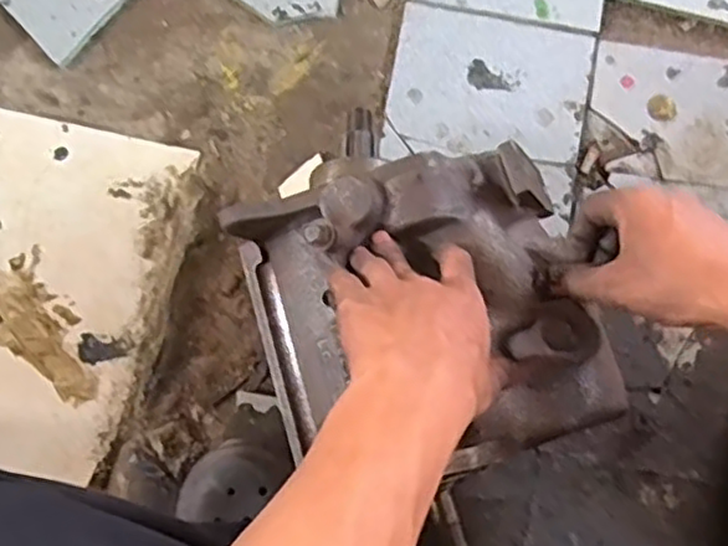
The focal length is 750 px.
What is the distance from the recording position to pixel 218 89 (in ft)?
2.431

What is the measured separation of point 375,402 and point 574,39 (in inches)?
21.62

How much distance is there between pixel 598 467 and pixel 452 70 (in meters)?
0.392

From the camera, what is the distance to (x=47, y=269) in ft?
2.291

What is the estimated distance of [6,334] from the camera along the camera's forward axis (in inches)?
26.97

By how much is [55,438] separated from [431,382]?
18.34 inches

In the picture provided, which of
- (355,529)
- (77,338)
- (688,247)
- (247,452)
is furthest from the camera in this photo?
(77,338)

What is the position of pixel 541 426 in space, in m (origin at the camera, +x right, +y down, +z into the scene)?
(0.110, 0.095, 0.463)

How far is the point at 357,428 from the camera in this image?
28.9 centimetres

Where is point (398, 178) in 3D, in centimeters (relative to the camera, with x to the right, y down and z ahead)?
(2.3, -6.3, 49.4)

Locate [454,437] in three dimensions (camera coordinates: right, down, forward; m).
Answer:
(0.037, 0.068, 0.306)

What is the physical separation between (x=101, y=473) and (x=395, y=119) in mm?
419

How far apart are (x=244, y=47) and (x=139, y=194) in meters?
0.181

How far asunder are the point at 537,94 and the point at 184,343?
0.410 meters

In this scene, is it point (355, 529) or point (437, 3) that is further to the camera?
point (437, 3)

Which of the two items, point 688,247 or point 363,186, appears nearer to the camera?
point 688,247

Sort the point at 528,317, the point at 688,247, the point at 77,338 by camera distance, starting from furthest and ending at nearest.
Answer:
the point at 77,338, the point at 528,317, the point at 688,247

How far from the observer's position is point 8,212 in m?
0.710

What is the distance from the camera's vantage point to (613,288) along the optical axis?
409 mm

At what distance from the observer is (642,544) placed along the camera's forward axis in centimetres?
63.5

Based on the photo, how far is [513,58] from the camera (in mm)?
725

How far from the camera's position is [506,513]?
63.8 cm
